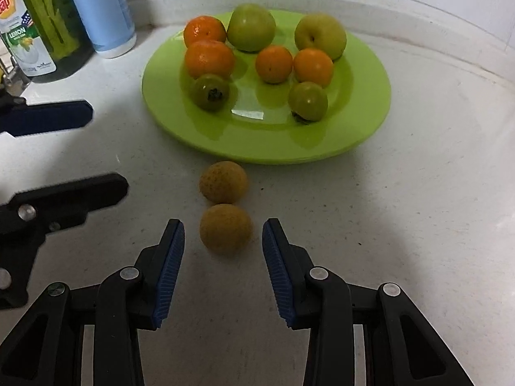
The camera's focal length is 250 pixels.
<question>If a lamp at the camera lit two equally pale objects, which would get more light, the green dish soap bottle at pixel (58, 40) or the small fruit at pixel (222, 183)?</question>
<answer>the small fruit</answer>
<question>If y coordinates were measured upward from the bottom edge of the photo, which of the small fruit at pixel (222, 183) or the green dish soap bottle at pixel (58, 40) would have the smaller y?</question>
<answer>the small fruit</answer>
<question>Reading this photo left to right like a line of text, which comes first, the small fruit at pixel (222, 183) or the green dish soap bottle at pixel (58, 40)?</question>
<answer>the green dish soap bottle</answer>
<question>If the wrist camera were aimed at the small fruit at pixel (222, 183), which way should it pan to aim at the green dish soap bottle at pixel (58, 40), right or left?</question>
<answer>left</answer>
